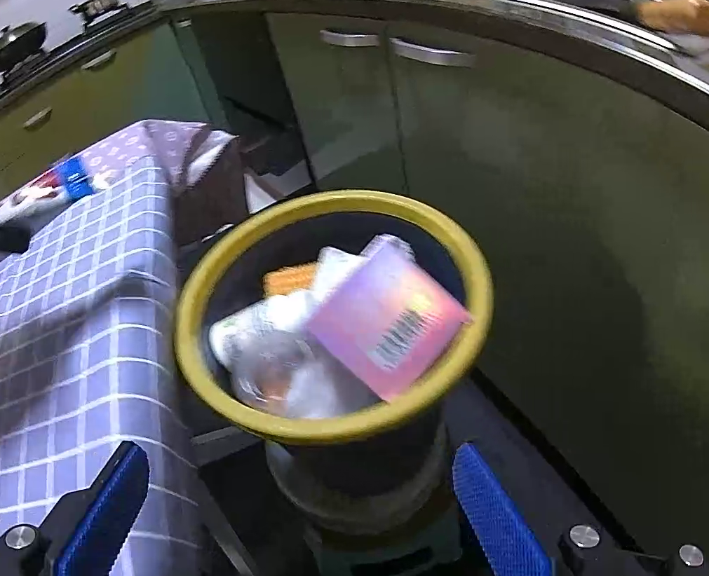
Between the bin located at (230, 273) and the wrapper located at (55, 189), which is nearer the lens? The wrapper.
is the pink box located at (391, 322) closer than 50 cm to the camera
Answer yes or no. Yes.
What's the range from the camera to the surface at (295, 544) in cm? 75.3 cm.
What distance separates the surface at (506, 277) from the camera in cm? 64.4 cm.
Distance of the surface at (577, 59) from the lens in cm? 33.0 cm.
Please report the distance between the lens and the surface at (609, 465). Report lengths in cm. 59.0 cm.
Tell me the distance from the viewpoint to the surface at (442, 575). Report lengths in cm. 66.9 cm.
